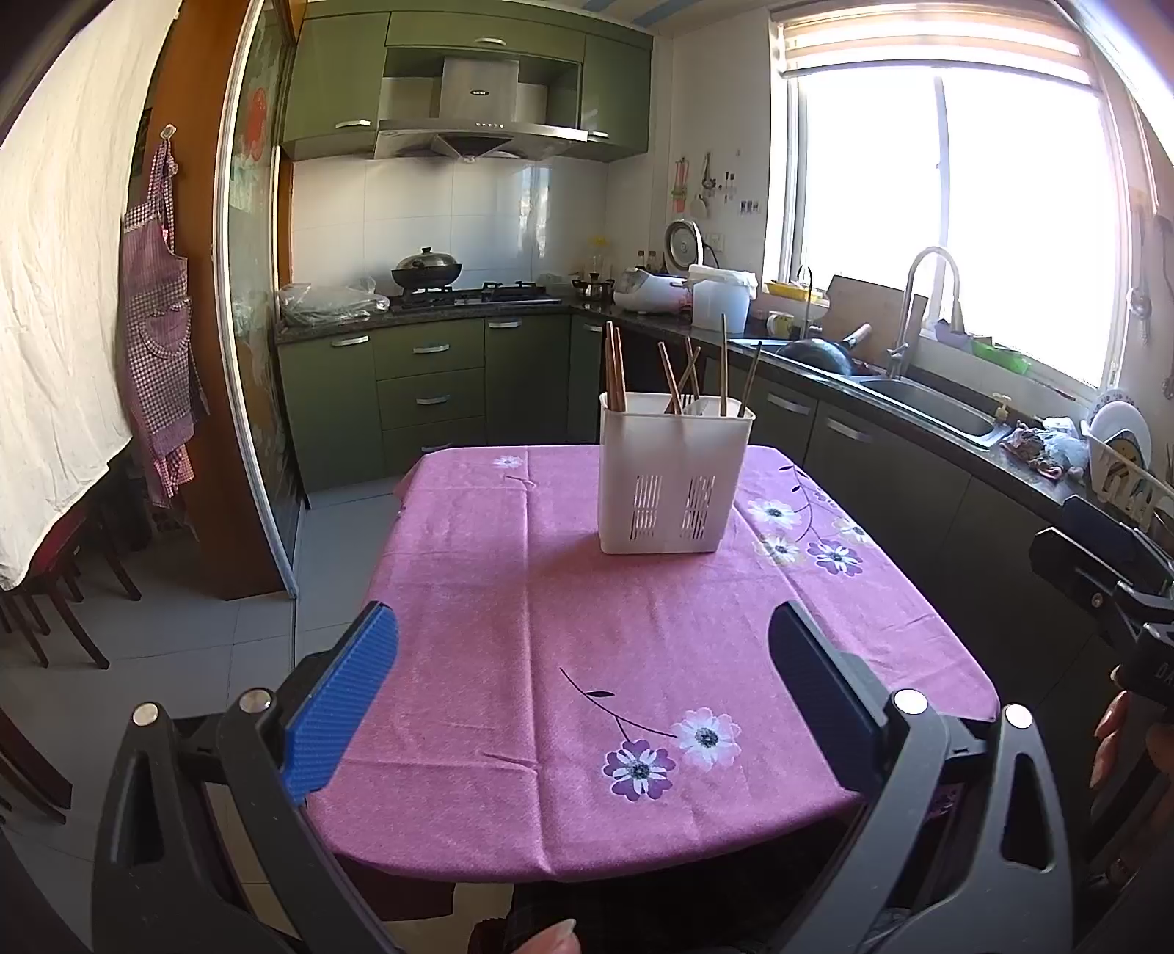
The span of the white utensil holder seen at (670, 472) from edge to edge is 14.0 cm.
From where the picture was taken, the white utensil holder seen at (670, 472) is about 42.4 cm away.
